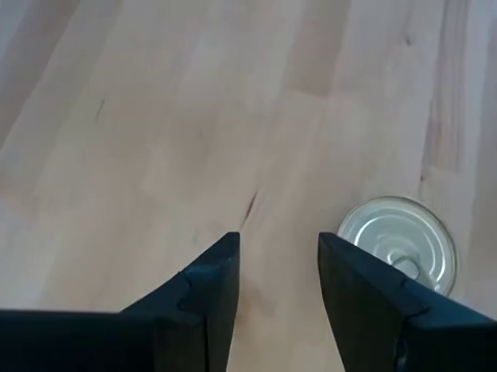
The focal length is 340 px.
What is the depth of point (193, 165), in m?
0.298
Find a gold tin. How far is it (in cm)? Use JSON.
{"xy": [401, 243], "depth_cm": 23.5}
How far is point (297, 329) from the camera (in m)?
0.258
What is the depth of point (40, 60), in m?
0.333
